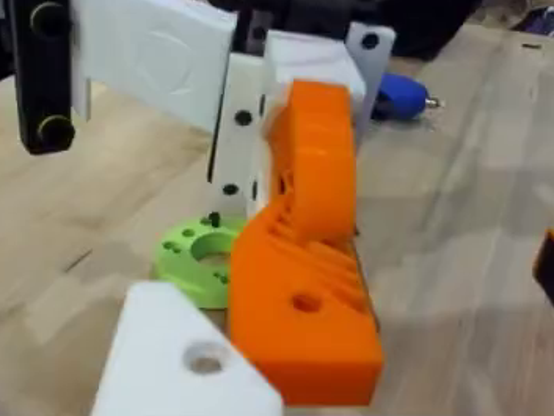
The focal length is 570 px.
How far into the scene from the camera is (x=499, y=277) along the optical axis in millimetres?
430

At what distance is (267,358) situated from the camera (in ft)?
0.46

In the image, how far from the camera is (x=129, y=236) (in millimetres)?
460

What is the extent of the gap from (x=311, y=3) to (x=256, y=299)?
0.14 meters

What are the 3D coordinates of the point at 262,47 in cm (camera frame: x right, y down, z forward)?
(-0.6, -7.0, 25.2)

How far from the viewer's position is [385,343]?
374 mm

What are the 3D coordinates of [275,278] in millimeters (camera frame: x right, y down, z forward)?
(0, 20, 163)

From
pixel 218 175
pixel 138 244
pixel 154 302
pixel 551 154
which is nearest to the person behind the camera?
pixel 154 302

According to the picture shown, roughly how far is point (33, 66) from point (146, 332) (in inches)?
8.64

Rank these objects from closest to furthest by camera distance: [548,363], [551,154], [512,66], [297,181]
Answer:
[297,181]
[548,363]
[551,154]
[512,66]

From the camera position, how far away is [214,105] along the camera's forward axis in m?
0.28

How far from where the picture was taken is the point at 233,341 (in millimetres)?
144

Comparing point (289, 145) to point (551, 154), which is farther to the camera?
point (551, 154)

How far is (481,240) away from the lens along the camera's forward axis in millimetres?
465

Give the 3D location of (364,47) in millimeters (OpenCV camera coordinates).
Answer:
(37, -67, 242)

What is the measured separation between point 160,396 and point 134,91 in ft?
0.67

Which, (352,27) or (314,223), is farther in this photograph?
(352,27)

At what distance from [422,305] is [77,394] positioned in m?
0.23

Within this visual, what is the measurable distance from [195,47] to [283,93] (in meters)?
0.09

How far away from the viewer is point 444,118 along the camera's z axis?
0.64m

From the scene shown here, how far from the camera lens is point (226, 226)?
1.436ft

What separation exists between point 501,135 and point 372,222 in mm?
226
